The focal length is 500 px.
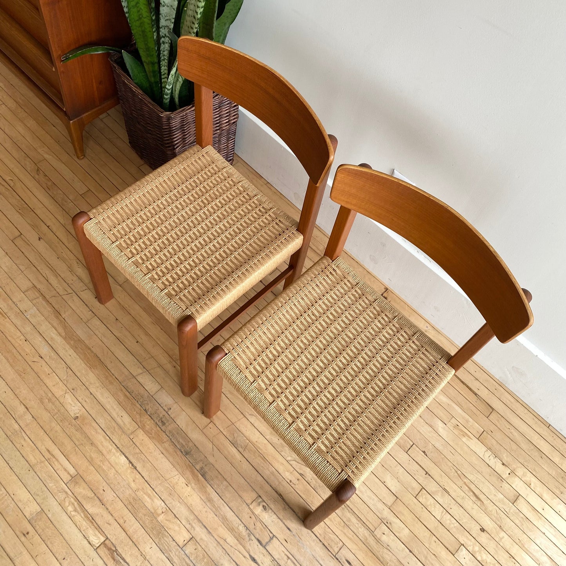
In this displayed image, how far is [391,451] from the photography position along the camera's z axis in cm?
145

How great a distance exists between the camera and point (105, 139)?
6.14 ft

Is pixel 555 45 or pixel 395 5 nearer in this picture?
pixel 555 45

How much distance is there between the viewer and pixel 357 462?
100 centimetres

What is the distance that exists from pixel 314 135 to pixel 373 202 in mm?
189

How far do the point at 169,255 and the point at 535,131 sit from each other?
33.8 inches

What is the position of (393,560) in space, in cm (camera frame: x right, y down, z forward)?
(29, 73, 131)

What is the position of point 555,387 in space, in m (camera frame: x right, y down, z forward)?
(0.79, 0.30, 1.44)

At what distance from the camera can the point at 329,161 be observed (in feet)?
3.33

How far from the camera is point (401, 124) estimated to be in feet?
4.22

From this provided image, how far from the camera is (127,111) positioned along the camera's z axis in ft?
5.37

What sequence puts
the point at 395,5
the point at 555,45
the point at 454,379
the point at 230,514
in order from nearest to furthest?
the point at 555,45
the point at 395,5
the point at 230,514
the point at 454,379

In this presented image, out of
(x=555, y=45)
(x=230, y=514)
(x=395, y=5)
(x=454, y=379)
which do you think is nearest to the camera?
(x=555, y=45)

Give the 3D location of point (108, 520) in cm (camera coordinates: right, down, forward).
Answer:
(-45, 61, 128)

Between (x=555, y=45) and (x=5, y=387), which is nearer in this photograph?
(x=555, y=45)

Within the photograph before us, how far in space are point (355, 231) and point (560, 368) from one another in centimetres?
72

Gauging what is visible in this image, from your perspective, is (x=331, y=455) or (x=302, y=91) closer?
(x=331, y=455)

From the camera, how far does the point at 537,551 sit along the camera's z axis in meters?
1.36

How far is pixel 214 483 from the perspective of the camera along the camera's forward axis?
1.35 meters

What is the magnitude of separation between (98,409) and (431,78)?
1.22 m

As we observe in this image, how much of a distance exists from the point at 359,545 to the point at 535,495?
539 mm

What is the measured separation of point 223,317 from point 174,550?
65cm

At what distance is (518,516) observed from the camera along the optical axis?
140 centimetres
